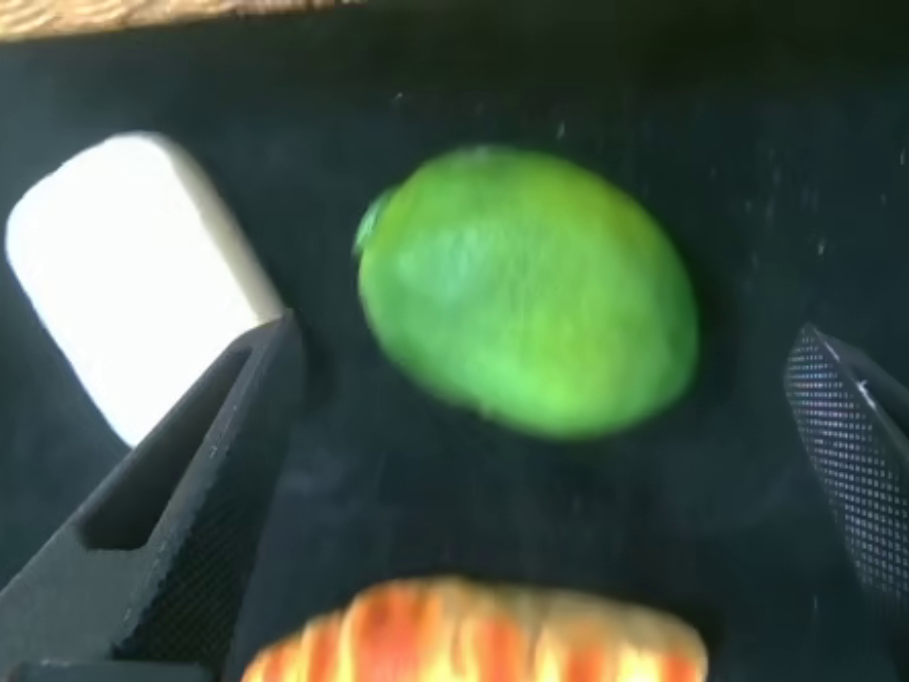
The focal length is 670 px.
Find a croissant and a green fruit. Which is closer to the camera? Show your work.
Croissant: at (450, 654), depth ≈ 19.6 cm
Green fruit: at (528, 298), depth ≈ 13.4 cm
Comparison: 13.4 < 19.6
Answer: green fruit
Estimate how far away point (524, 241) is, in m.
0.13
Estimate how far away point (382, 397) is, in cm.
21.0
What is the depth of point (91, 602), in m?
0.07
